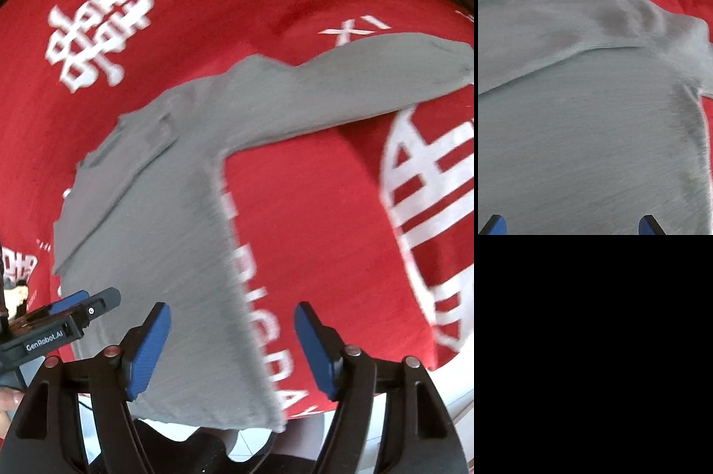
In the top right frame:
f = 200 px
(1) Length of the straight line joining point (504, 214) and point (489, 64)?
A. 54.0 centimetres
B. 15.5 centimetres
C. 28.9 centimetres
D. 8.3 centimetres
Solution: B
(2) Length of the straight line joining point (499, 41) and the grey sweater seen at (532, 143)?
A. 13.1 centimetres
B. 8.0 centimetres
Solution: A
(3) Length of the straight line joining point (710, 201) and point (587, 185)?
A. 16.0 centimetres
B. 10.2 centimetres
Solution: A
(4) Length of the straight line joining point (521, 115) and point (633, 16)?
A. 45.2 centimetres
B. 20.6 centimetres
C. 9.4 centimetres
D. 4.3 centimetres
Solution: B
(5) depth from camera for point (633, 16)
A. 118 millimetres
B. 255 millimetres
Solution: B
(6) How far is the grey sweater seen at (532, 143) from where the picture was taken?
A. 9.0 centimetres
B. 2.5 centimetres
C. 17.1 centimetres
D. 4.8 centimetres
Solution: C
